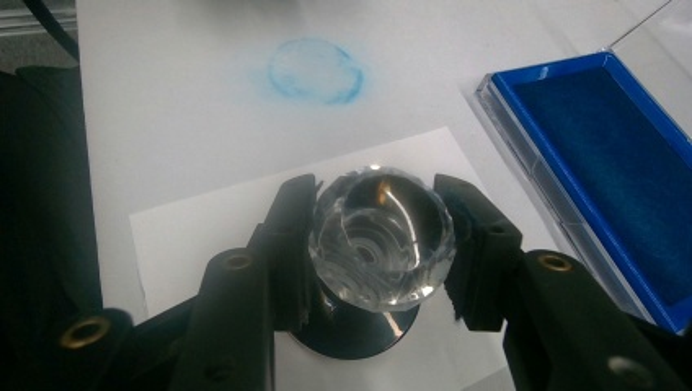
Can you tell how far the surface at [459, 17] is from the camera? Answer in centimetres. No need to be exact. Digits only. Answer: 22
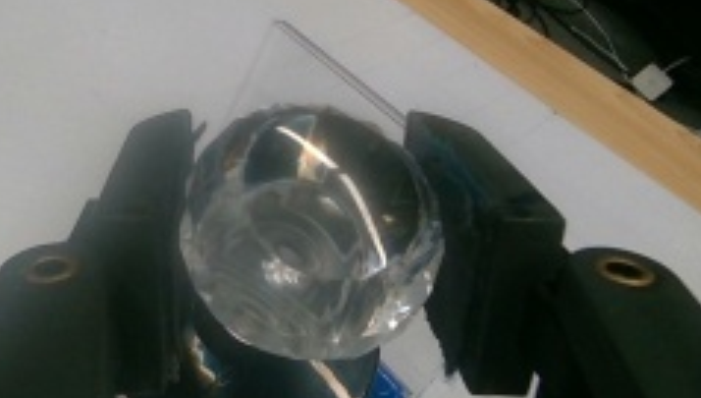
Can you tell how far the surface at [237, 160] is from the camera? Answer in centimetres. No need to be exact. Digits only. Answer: 9
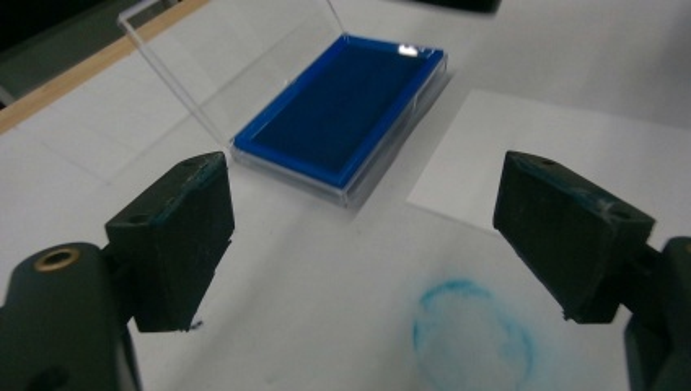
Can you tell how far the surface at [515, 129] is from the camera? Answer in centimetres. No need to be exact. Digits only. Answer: 21
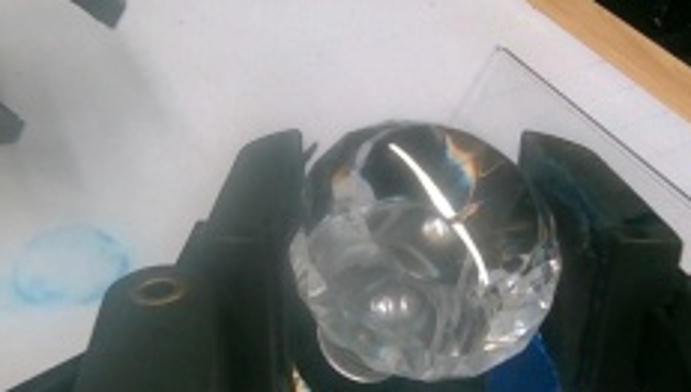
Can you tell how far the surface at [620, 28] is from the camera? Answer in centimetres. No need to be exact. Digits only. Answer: 55
